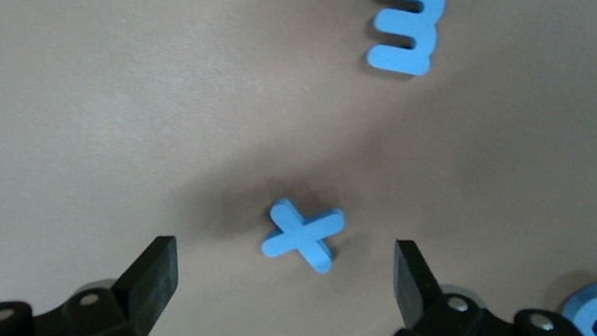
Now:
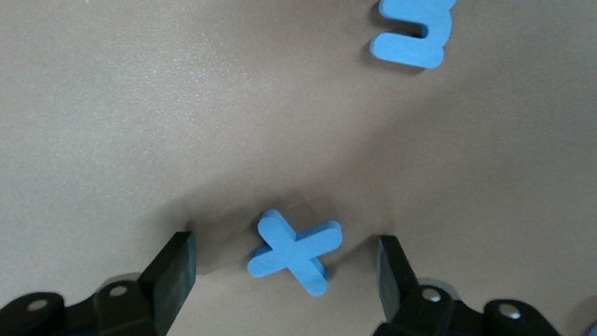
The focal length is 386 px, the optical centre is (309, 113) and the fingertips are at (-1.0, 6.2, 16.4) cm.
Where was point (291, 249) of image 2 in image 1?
[300, 232]
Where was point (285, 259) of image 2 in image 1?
[294, 241]
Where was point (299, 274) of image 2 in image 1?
[307, 254]
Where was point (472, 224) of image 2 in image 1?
[458, 210]
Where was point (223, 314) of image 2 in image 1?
[241, 289]
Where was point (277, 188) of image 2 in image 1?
[287, 179]
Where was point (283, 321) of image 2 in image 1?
[293, 296]
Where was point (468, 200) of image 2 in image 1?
[454, 189]
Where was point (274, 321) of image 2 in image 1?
[285, 296]
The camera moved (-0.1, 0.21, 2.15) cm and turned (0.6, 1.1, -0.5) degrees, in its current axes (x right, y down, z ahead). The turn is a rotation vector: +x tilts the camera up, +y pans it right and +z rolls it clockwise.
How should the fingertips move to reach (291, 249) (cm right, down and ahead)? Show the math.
Same point in image 1: (300, 232)
Lens distortion: small
Without the rotation = (300, 232) rotated by (-0.6, -1.1, 0.5) degrees = (291, 236)
Disparity in y = 236 - 249 = -13 px
Pixels from centre = 236 - 113 = 123 px
Depth = (focal length × move down - pixels from centre × move ahead) / disparity = (386 × 0.21 - 123 × 2.15) / (-13) = (81.06 - 264.45) / (-13) = -183.39 / (-13) = 14.1 cm
Right of the camera = (x - centre x) × depth / focal length = (291 - 309) × 14.1 / 386 = -0.7 cm
Down from the camera = (y - centre y) × depth / focal length = (249 - 113) × 14.1 / 386 = 5.0 cm
Offset = (right, down, depth) - fingertips = (-0.7, 5.0, 14.1) - (-1.0, 6.2, 16.4) = (0.3, -1.2, -2.3) cm
Is that point where the fingertips would close? maybe
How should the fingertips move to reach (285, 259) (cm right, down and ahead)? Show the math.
Same point in image 1: (294, 241)
Lens distortion: small
Without the rotation = (294, 241) rotated by (-0.6, -1.1, 0.5) degrees = (285, 245)
Disparity in y = 245 - 259 = -14 px
Pixels from centre = 245 - 113 = 132 px
Depth = (focal length × move down - pixels from centre × move ahead) / disparity = (386 × 0.21 - 132 × 2.15) / (-14) = (81.06 - 283.8) / (-14) = -202.74 / (-14) = 14.5 cm
Right of the camera = (x - centre x) × depth / focal length = (285 - 309) × 14.5 / 386 = -0.9 cm
Down from the camera = (y - centre y) × depth / focal length = (259 - 113) × 14.5 / 386 = 5.5 cm
Offset = (right, down, depth) - fingertips = (-0.9, 5.5, 14.5) - (-1.0, 6.2, 16.4) = (0.1, -0.7, -1.9) cm
Is that point where the fingertips would close? yes
